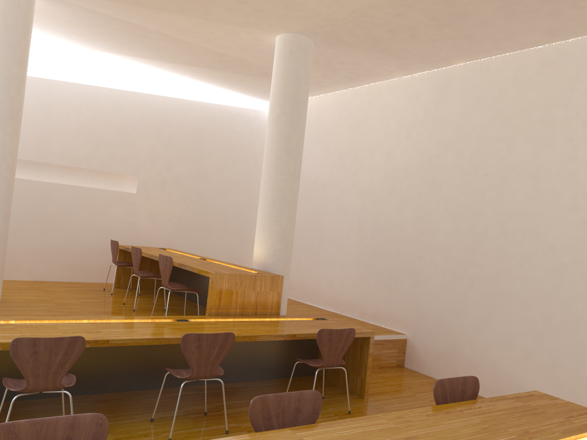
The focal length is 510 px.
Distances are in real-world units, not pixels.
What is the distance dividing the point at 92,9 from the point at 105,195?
9.19 feet

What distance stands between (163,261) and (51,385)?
2.12 metres

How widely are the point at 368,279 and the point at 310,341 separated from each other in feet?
5.61

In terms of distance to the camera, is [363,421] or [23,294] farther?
[23,294]

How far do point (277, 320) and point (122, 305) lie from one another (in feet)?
7.18

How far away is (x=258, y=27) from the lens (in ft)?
17.8

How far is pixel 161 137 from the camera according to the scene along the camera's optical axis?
7940 millimetres

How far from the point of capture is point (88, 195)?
7.38 metres

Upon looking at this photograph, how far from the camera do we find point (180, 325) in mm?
3962

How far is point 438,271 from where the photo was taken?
18.4 feet

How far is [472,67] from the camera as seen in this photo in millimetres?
5501

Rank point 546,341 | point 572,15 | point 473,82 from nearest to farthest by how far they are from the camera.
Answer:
1. point 572,15
2. point 546,341
3. point 473,82

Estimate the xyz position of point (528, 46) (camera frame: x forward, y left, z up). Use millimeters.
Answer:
(4914, -2274, 1676)

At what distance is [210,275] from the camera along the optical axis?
179 inches

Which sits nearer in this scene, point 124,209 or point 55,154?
point 55,154

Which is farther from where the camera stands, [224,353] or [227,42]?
[227,42]

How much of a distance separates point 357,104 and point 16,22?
418 centimetres

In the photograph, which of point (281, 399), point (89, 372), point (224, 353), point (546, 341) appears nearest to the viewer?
point (281, 399)

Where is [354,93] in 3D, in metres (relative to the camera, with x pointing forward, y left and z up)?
(7.15, -0.86, 1.78)

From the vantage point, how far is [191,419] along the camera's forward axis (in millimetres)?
3664

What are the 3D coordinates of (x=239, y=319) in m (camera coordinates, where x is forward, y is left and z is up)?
(4.51, 0.48, -0.89)

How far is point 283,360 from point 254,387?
1.50ft

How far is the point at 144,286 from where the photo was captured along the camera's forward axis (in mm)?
7362
